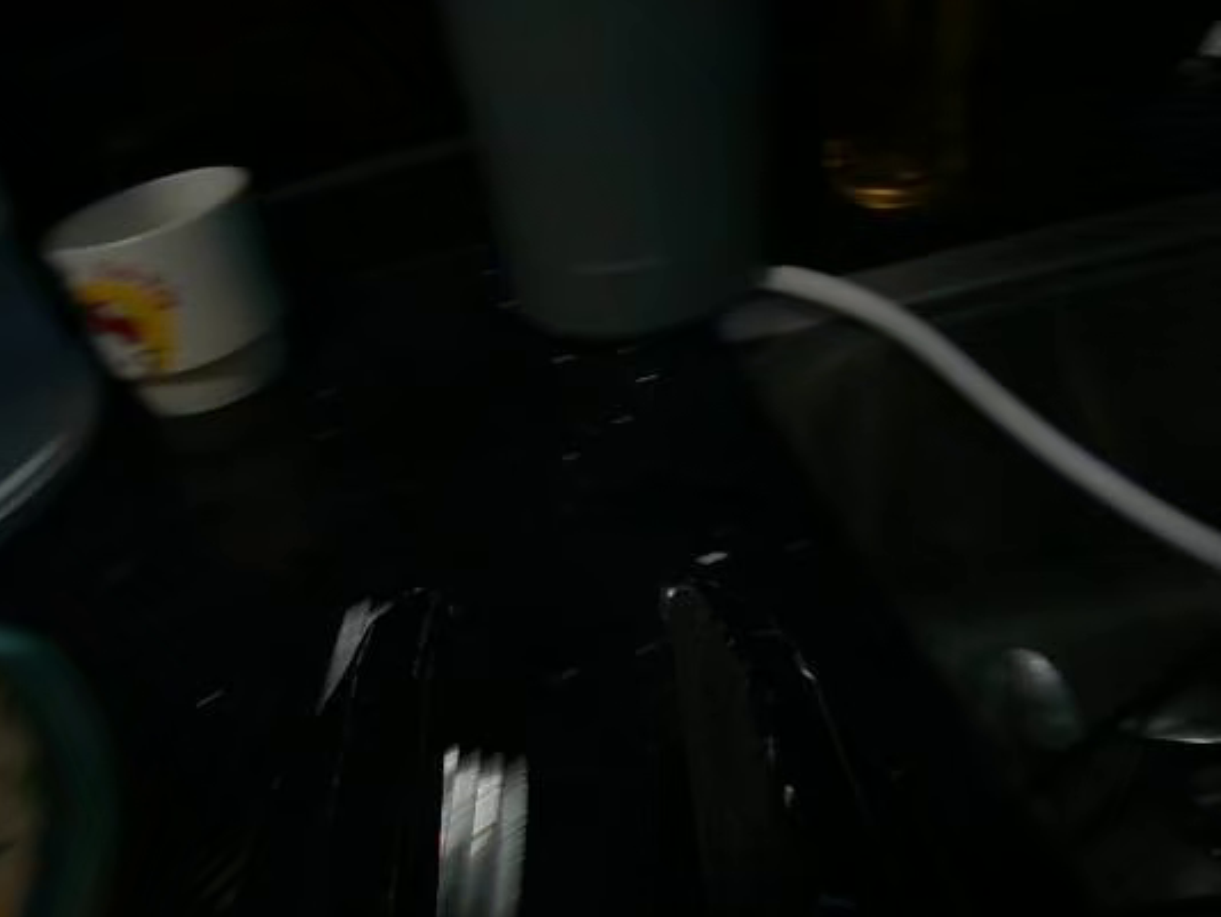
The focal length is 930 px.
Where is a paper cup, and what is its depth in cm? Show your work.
Location: (170, 291)
Edges: (138, 186), (200, 413)
Apparent size = √((200 − 138)² + (413 − 186)²) = 235 px
Actual size ≈ 9.8 cm
Distance from the camera = focal length × actual size ÷ apparent size = 930 × 9.8 ÷ 235 = 38.8 cm
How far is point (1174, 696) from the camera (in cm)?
42.3
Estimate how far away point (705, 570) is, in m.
0.26
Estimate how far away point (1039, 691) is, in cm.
43.7
